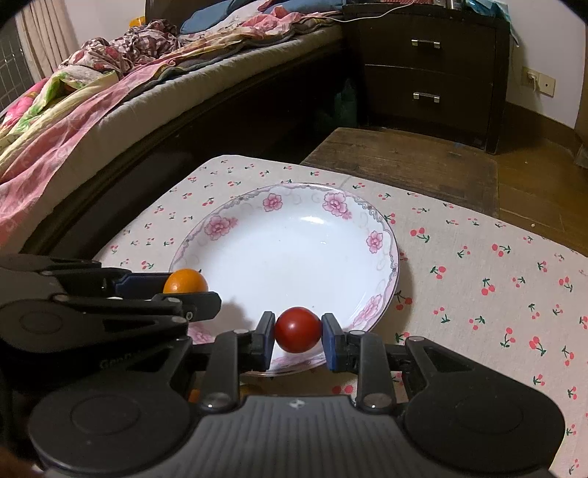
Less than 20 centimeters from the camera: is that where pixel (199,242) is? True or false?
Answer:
False.
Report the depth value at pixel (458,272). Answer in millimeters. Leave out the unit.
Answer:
202
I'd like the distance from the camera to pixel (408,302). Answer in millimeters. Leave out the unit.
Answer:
197
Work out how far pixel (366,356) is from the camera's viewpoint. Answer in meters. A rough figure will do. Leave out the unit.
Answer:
0.08
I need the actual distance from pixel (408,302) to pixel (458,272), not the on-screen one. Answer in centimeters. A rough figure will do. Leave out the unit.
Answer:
5
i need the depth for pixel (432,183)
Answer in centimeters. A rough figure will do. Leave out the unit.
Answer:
30
